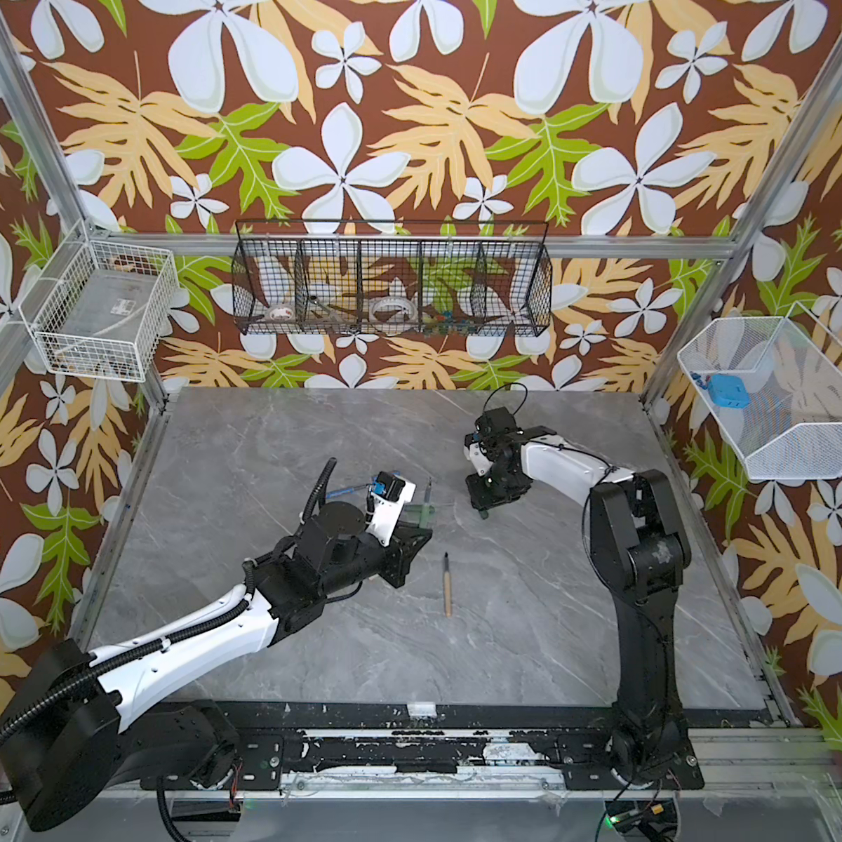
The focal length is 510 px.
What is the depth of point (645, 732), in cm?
64.4
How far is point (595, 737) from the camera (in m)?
0.773
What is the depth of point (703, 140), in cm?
82.9
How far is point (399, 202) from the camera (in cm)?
90.4
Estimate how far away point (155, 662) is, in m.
0.463
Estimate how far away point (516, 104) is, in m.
0.781
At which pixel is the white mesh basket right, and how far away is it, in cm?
(795, 403), 82.4 cm
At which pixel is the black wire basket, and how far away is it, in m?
(302, 276), 0.986 m
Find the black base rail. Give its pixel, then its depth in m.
(289, 746), 0.774 m
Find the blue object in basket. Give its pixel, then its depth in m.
(729, 391), 0.872 m
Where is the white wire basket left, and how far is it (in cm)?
(101, 309), 87.4 cm
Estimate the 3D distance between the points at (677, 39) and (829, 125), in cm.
28.0
